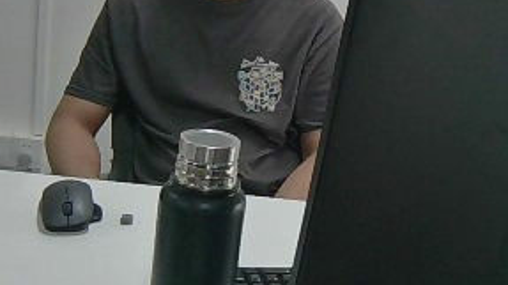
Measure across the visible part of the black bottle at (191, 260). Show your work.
Physical size ~ 6.6 cm
Endpoints: (155, 257), (236, 265)
Apparent size = sqrt((236 - 155)**2 + (265 - 257)**2) = 81 px
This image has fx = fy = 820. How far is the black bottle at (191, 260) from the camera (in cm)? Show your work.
Distance = focal length * physical size / apparent size = 820 * 6.6 / 81 = 66.8 cm
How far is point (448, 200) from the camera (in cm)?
54.9
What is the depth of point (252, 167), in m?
1.444
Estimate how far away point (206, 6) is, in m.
1.476
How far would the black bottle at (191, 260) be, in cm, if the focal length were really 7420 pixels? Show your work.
Distance = focal length * physical size / apparent size = 7420 * 6.6 / 81 = 604.6 cm
